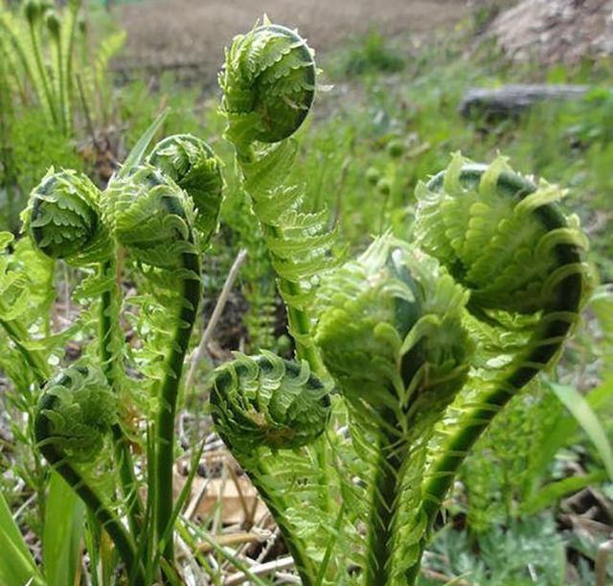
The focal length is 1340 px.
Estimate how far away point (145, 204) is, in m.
0.409
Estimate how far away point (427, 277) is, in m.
0.363
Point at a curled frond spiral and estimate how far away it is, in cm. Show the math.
Pixel: (268, 166)
Opposite edges: (257, 28), (317, 373)
Size in pixels = sqrt((317 - 257)^2 + (373 - 28)^2) = 350 px
Real size ≈ 11.7 cm
Depth = focal length * real size / size in pixels = 1340 * 11.7 / 350 = 44.8 cm
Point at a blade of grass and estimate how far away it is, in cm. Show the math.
Pixel: (142, 145)
Opposite edges: (120, 176), (168, 108)
Size in pixels = sqrt((168 - 120)^2 + (176 - 108)^2) = 83 px
Real size ≈ 3.3 cm
Depth = focal length * real size / size in pixels = 1340 * 3.3 / 83 = 53.3 cm
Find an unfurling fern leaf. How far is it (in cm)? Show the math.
Pixel: (178, 270)
Opposite edges: (152, 167), (170, 561)
Size in pixels = sqrt((170 - 152)^2 + (561 - 167)^2) = 394 px
Real size ≈ 12.3 cm
Depth = focal length * real size / size in pixels = 1340 * 12.3 / 394 = 41.8 cm
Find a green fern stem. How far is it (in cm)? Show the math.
Pixel: (172, 397)
Opposite edges: (164, 555), (190, 236)
Size in pixels = sqrt((190 - 164)^2 + (555 - 236)^2) = 320 px
Real size ≈ 10.8 cm
Depth = focal length * real size / size in pixels = 1340 * 10.8 / 320 = 45.2 cm
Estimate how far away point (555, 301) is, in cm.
38.2
